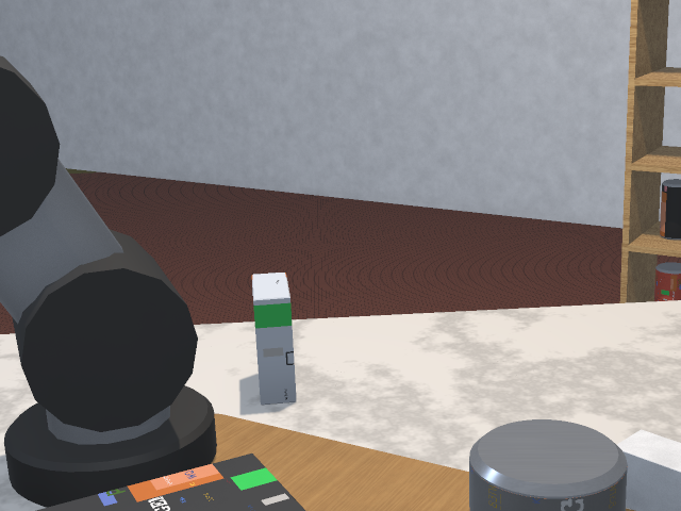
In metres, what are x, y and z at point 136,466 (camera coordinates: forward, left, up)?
(0.656, 0.130, -0.135)

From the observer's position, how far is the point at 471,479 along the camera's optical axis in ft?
1.570

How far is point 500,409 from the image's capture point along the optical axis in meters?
0.781

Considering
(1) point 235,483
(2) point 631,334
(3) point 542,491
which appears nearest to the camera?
(3) point 542,491

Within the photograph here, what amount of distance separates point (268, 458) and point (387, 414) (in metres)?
0.108

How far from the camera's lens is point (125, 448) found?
66.9cm

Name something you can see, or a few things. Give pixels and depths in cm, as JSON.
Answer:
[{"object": "box", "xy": [273, 338], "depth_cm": 79.4}]

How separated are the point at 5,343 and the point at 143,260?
0.353 m

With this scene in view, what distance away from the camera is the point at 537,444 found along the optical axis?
1.591ft

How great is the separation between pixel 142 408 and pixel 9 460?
0.102 metres

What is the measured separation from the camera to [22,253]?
2.061 ft

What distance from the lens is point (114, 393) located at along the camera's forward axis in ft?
2.135

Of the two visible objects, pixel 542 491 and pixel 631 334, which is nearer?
pixel 542 491

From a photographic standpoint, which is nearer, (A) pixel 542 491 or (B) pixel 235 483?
(A) pixel 542 491

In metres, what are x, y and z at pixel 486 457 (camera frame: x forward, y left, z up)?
(0.475, -0.069, -0.095)

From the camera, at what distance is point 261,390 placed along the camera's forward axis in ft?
2.642

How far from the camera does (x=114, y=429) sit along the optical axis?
0.657m

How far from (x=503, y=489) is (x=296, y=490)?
0.248 m
